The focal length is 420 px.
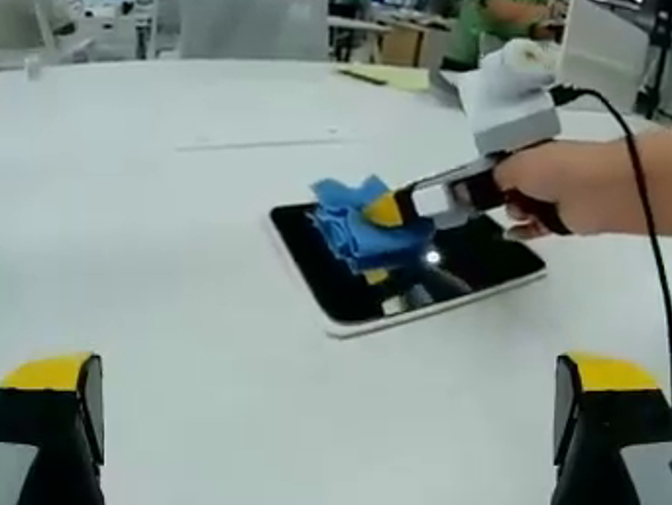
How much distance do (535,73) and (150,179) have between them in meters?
0.378

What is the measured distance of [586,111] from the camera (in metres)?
1.202

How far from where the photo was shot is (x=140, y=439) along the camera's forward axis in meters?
0.187

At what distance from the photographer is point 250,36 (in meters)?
1.034

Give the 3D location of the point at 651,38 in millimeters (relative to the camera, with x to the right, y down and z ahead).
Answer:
(1592, -951, 1414)

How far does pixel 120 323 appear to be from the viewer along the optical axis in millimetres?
248

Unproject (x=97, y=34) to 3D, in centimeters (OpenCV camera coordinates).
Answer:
(-140.4, -121.4, 189.3)

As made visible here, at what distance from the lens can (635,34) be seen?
3.731 feet

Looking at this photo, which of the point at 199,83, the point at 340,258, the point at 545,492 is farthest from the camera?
the point at 199,83

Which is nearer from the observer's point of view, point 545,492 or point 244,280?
point 545,492

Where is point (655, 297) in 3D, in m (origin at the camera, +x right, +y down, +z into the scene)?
(0.336, 0.066, 0.347)

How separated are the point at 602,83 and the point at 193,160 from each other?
1.401m

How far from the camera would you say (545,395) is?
24.6 cm

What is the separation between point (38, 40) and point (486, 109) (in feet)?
5.960

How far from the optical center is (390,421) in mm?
226

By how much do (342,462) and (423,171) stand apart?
0.408 meters

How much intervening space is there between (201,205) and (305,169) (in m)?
0.145

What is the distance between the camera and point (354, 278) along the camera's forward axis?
0.322m

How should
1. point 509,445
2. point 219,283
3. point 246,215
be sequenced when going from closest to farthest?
1. point 509,445
2. point 219,283
3. point 246,215

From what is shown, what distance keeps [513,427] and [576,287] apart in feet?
0.623

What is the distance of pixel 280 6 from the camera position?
1.051m

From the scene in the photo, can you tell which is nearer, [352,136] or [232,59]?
[352,136]

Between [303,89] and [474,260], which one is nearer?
[474,260]
